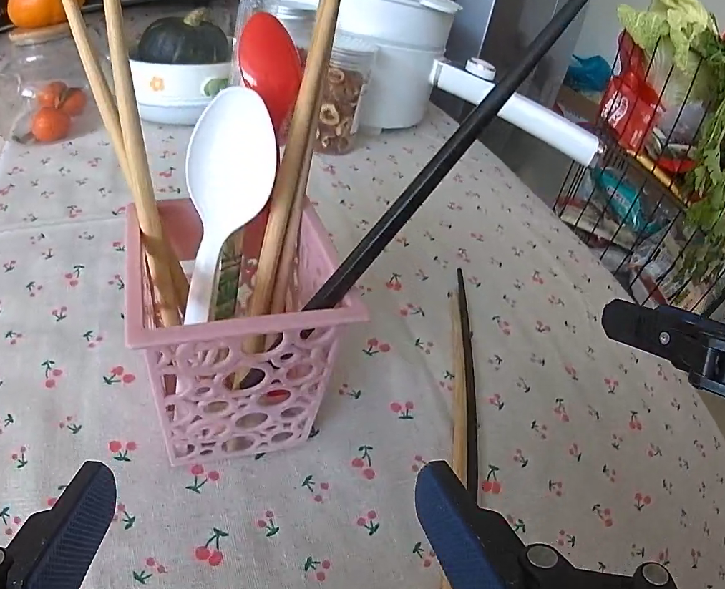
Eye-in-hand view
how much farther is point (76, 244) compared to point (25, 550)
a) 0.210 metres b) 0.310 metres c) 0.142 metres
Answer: a
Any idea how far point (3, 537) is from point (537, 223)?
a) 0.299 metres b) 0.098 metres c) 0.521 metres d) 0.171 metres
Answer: c
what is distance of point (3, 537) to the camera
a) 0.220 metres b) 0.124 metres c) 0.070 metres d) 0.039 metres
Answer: b
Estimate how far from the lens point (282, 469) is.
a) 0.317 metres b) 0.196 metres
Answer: b
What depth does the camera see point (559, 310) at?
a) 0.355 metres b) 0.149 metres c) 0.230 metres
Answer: a
